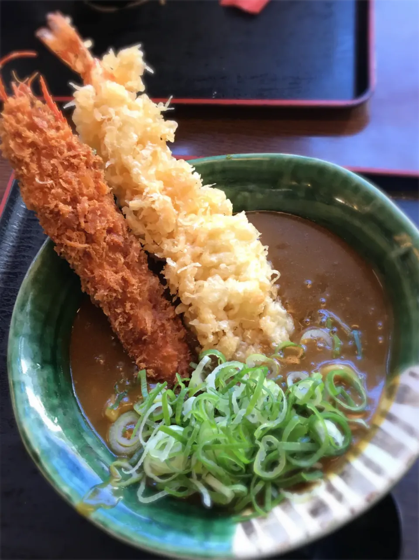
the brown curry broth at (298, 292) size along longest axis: 15.9 cm
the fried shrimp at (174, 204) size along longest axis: 19.3 cm
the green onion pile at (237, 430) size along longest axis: 11.1 cm
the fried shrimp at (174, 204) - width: 4.3 cm
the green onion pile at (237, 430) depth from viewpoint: 26.3 cm
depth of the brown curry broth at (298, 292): 31.9 cm
